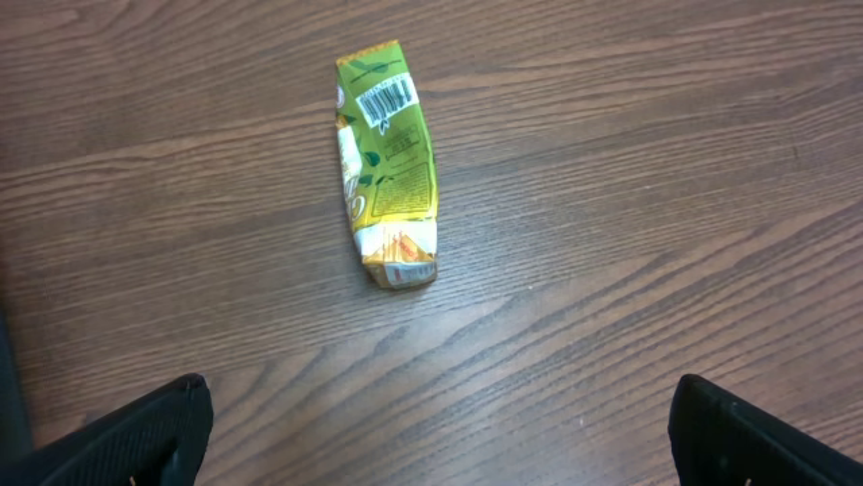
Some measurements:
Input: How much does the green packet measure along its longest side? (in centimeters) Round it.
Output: 14 cm
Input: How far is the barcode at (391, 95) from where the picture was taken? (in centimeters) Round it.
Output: 24 cm
